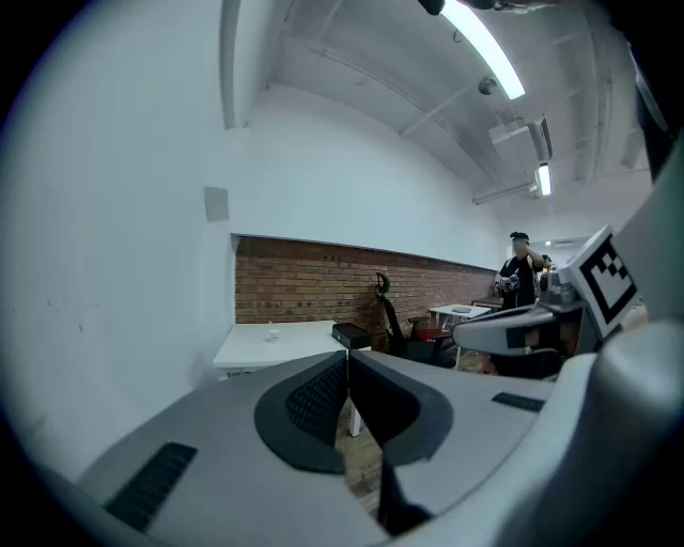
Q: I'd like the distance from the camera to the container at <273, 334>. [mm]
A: Somewhere near 828mm.
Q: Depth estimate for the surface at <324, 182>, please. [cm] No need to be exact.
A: It's about 126cm away.
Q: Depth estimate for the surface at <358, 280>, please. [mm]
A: 1556mm, roughly.
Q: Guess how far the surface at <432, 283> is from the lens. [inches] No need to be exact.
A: 81in or so.
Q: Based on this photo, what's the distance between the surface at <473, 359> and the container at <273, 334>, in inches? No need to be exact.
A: approx 99in
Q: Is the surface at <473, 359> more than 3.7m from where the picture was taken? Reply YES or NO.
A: NO.
